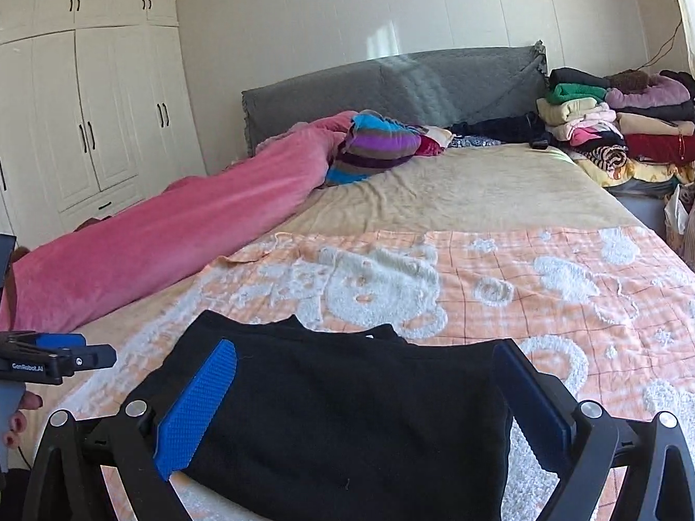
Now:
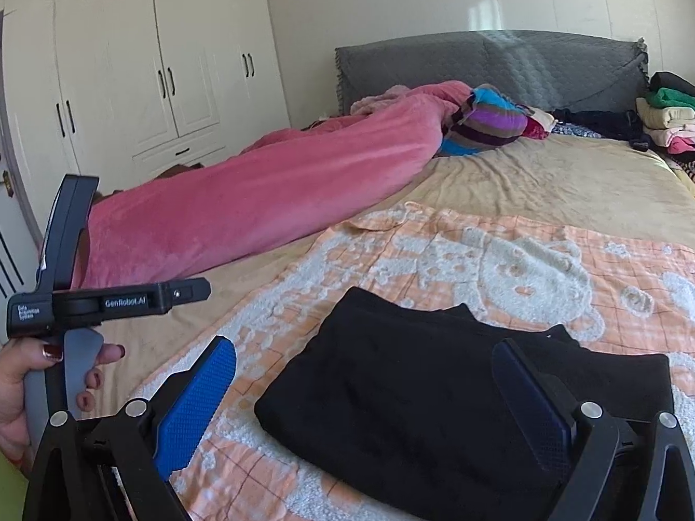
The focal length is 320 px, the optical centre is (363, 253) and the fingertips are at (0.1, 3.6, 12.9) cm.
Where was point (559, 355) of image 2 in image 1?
[376, 352]
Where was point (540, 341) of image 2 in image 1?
[356, 341]
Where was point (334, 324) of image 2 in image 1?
[182, 341]
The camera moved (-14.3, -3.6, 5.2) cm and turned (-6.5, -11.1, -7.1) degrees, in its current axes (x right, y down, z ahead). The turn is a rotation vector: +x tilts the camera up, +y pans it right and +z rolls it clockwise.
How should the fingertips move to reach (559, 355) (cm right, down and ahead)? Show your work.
In image 1: (376, 352)
Lens distortion: too large to triangulate
Depth by eye ≈ 28.1 cm
Right of the camera ≈ 20.8 cm
Down from the camera ≈ 10.9 cm
Offset = (right, down, depth) − fingertips = (20.8, 10.9, 28.1) − (0.1, 3.6, 12.9) = (20.7, 7.3, 15.2) cm
Would the fingertips close on that exact spot? no
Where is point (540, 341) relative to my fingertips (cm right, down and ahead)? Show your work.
In image 1: (356, 341)
Lens distortion: too large to triangulate
Depth by eye ≈ 29.9 cm
Right of the camera ≈ 19.1 cm
Down from the camera ≈ 9.5 cm
Offset = (right, down, depth) − fingertips = (19.1, 9.5, 29.9) − (0.1, 3.6, 12.9) = (19.0, 5.9, 17.0) cm
Would the fingertips close on that exact spot? no
